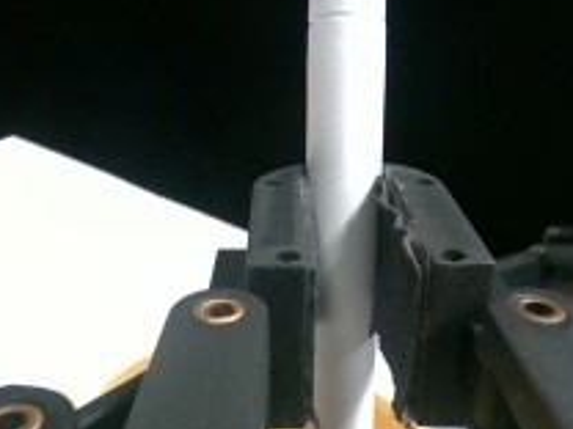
**Question:** How much distance separates the camera from the white pen @ <342, 75>? Give it in millimeters.
**Answer:** 86 mm.

**Question:** is the spot at pixel <23, 26> nearer to camera compared to the spot at pixel <461, 248>
**Answer:** No.

**Question:** What's the z-distance of the spot at pixel <53, 372> from the camera? Give it in millimeters.
**Answer:** 259 mm.

**Question:** Measure the white pen @ <342, 75> to the spot at pixel <381, 419>, straight line. Give it in millimeters.
**Answer:** 98 mm.

**Question:** Report the depth value at the spot at pixel <381, 419>. Give it in millimeters.
**Answer:** 151 mm.

